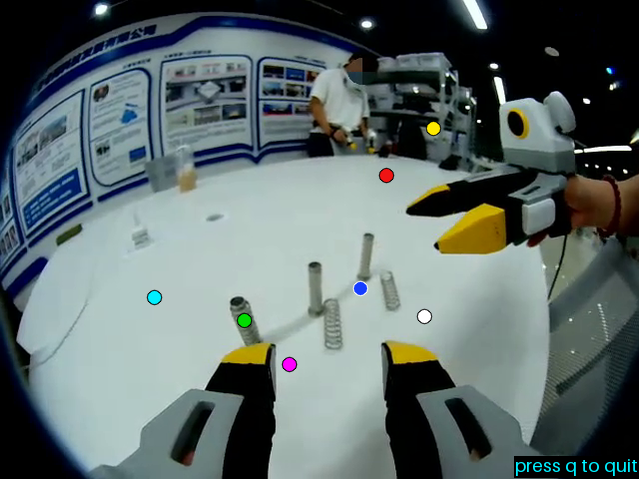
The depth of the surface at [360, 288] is 23.8 centimeters.
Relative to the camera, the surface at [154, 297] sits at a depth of 20.4 centimeters.
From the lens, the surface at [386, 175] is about 80.2 centimeters away.
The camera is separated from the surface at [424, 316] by 19.6 centimeters.
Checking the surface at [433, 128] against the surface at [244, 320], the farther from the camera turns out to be the surface at [433, 128].
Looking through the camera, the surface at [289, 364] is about 15.3 centimeters away.
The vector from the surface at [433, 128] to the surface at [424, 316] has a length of 382.2 centimeters.
